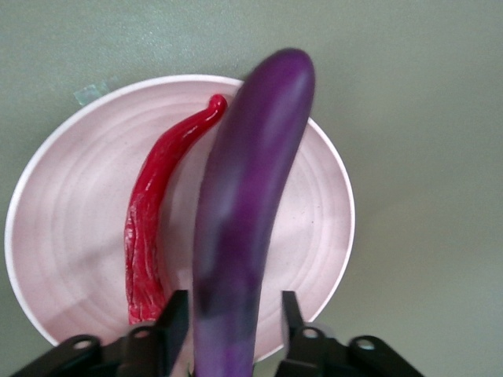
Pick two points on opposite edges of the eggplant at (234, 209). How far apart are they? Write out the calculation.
Physical size ≈ 4.5 cm
Edge pixels: (198, 202), (274, 218)
Size in the image = √((274 - 198)² + (218 - 202)²) = 78 px
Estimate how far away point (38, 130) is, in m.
0.16
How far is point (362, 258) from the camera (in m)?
0.25
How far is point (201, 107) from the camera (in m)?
0.17
